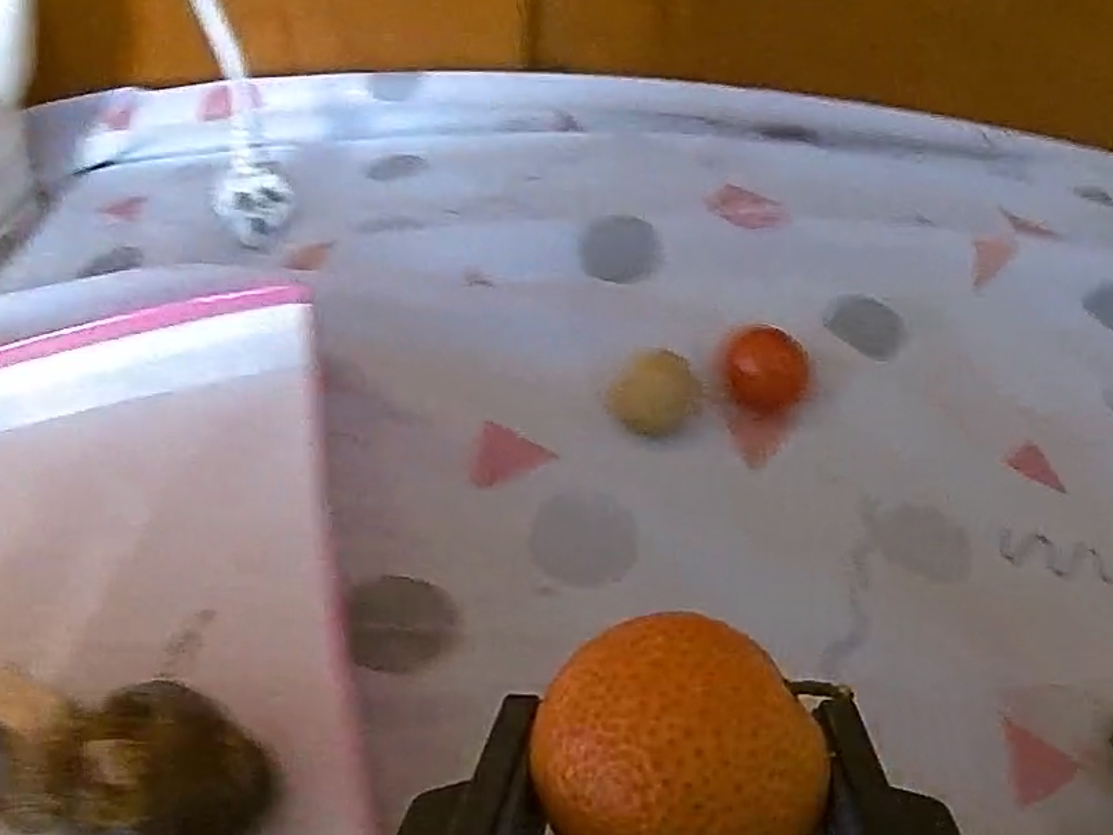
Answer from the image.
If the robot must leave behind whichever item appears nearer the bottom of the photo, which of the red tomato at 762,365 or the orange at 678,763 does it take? the red tomato
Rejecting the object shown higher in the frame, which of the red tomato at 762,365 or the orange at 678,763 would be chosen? the orange
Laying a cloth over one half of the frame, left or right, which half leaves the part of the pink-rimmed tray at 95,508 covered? left
